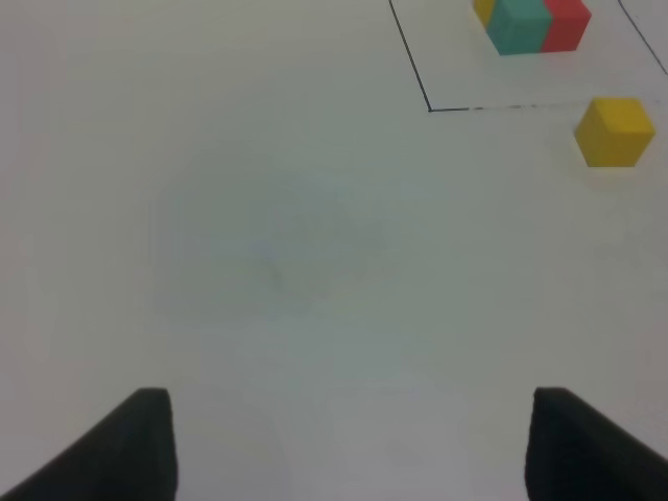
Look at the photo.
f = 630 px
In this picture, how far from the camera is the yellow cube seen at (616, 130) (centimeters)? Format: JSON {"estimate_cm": 47.7}
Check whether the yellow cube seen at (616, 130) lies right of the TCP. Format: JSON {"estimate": true}
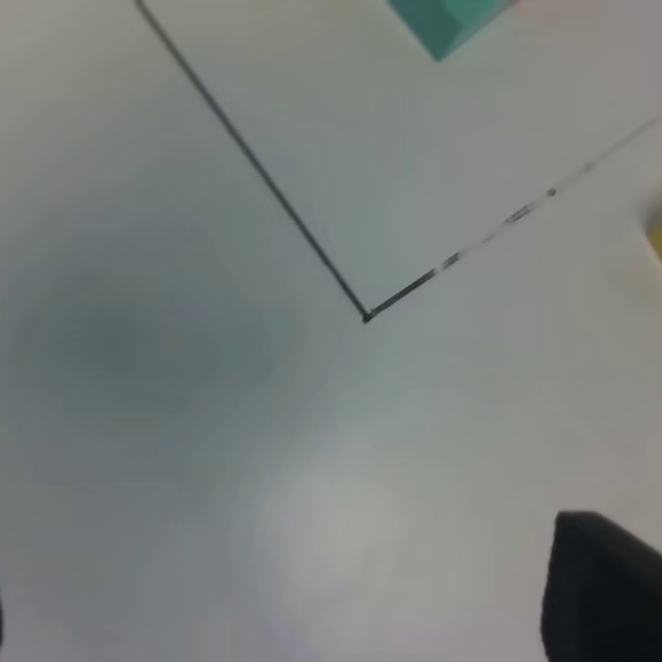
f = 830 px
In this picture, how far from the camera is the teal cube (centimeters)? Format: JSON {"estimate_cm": 32.5}
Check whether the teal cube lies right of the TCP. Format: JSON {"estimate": true}
